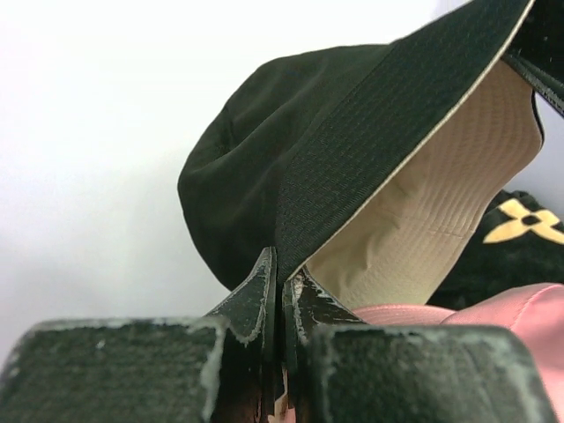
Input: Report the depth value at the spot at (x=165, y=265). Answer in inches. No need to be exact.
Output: About 20 in.
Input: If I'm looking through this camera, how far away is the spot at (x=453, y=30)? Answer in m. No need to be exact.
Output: About 0.10 m.
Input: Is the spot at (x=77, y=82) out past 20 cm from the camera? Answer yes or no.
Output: Yes.
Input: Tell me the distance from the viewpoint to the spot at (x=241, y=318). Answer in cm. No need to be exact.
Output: About 8 cm.
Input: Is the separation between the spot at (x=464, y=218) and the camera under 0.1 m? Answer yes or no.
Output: No.
